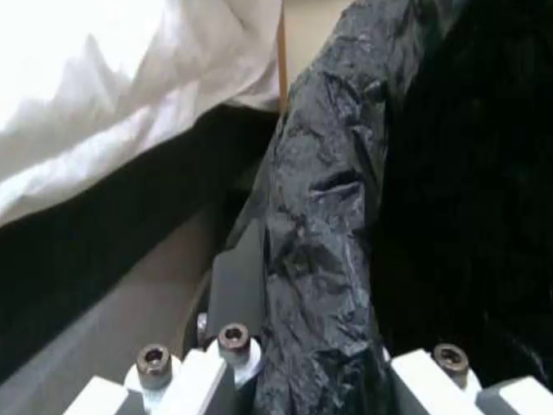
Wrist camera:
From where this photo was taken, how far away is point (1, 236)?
309 mm
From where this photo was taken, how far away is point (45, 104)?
302 mm
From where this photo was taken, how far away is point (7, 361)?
332 mm
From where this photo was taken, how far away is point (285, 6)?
648 mm
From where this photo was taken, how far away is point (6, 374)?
332 mm
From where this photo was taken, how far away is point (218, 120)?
616 mm
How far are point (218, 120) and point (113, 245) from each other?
238 mm
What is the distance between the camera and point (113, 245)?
444 mm
